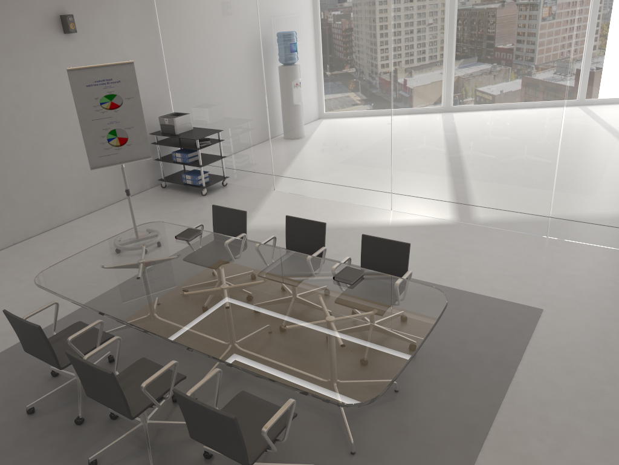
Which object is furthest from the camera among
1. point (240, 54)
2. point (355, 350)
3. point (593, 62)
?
point (240, 54)

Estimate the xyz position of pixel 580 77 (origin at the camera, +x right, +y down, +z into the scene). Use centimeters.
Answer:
(261, -149, 517)

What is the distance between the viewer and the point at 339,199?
23.9ft

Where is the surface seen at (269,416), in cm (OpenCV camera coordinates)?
(-23, 106, 309)

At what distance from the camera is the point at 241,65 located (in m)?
7.34

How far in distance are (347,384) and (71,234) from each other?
5.21 meters

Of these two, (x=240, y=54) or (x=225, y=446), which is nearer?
(x=225, y=446)

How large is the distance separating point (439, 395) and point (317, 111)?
4.25 m

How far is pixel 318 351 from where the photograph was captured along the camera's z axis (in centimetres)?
314

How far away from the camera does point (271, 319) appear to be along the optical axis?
3477 millimetres

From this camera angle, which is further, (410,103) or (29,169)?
(29,169)

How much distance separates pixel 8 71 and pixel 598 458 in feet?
22.5

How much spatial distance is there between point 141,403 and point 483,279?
133 inches

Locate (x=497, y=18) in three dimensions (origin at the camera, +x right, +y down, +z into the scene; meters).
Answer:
(1.89, -2.14, 5.37)

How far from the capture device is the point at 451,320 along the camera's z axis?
4587mm

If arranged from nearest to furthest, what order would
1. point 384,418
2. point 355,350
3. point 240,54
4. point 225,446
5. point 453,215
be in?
point 225,446
point 355,350
point 384,418
point 453,215
point 240,54

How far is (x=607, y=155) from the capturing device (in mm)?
5294

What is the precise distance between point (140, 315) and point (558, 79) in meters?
4.46

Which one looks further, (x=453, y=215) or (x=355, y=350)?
(x=453, y=215)

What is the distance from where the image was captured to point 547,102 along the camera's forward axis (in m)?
5.41

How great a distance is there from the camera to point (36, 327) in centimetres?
343

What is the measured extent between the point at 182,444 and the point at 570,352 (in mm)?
2933

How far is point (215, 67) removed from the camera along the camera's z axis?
7.60 metres
